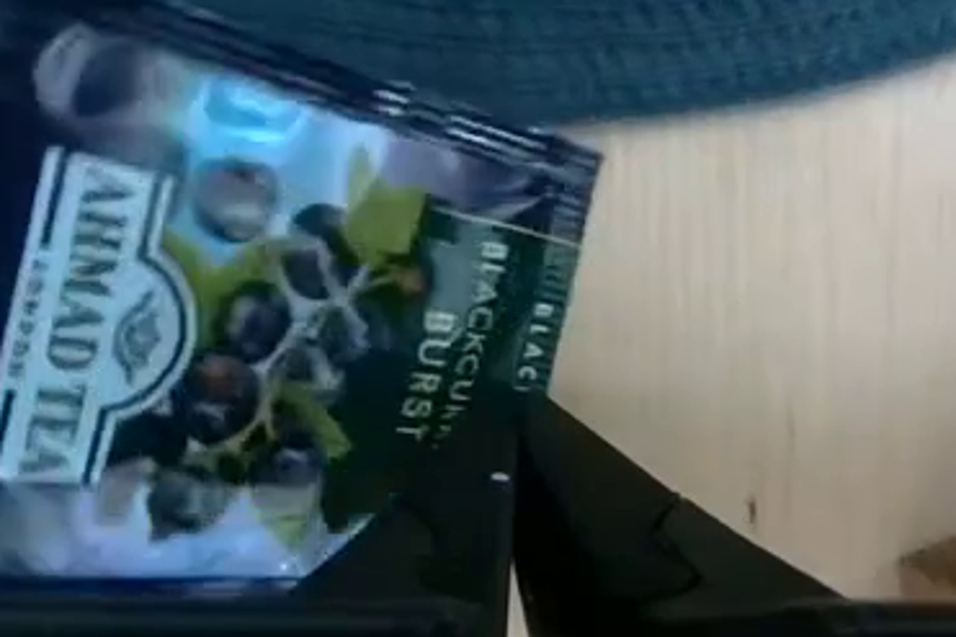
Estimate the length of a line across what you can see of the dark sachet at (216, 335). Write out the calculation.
Real size ≈ 5.9 cm
Edges: (161, 580), (283, 47)
Apparent size = √((283 − 161)² + (580 − 47)²) = 547 px
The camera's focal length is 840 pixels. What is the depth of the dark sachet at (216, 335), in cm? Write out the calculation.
Distance = focal length × real size ÷ apparent size = 840 × 5.9 ÷ 547 = 9.1 cm
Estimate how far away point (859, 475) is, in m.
0.120
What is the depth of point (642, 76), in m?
0.113
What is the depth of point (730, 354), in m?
0.117
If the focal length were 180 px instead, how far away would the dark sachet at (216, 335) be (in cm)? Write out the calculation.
Distance = focal length × real size ÷ apparent size = 180 × 5.9 ÷ 547 = 1.9 cm
